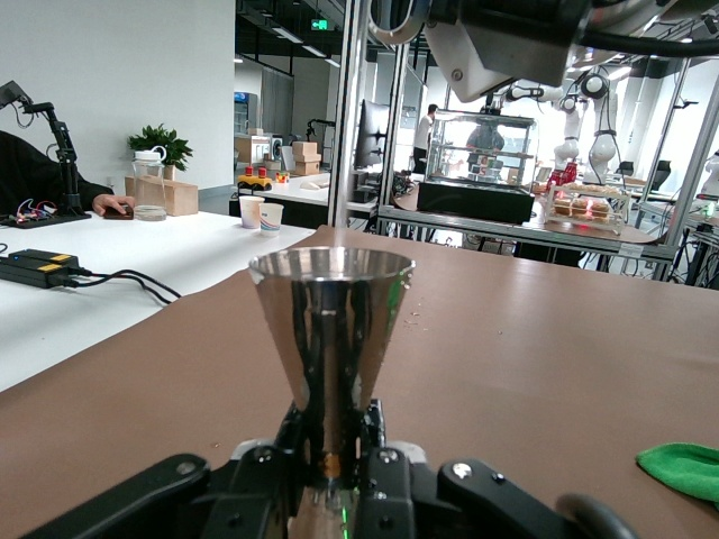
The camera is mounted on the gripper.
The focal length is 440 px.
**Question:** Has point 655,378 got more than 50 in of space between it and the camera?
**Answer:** no

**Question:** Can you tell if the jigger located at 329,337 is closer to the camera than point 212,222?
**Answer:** yes

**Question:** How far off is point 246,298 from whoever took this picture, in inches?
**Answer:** 29.8 in

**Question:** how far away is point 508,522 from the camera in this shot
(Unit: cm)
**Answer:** 9.1 cm

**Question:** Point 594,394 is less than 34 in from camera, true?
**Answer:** yes

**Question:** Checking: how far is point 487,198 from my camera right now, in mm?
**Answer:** 1852 mm

